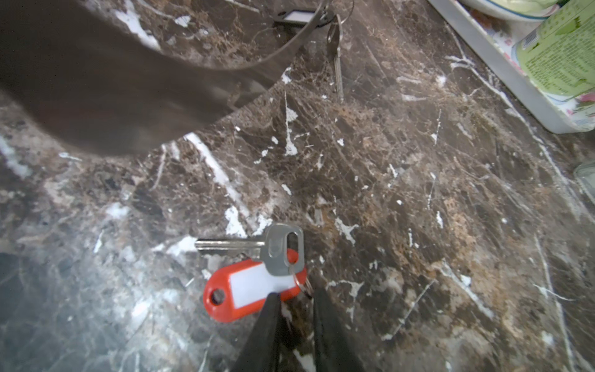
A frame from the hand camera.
Does the black key at pixel (x=334, y=41) fail to be nearer the lens than the tag at pixel (x=222, y=305)? -> yes
Coming at the black key at pixel (x=334, y=41) from the side opposite the tag at pixel (x=222, y=305): is that the left or right in the camera image? -> right
If a laser pointer held at the black key at pixel (x=334, y=41) put its dot on the tag at pixel (x=222, y=305), in which direction across the image was it shining, right or left? -> left
Does the tag at pixel (x=222, y=305) miss out on being the less distant of it and the black key at pixel (x=334, y=41) from the lens? -> no
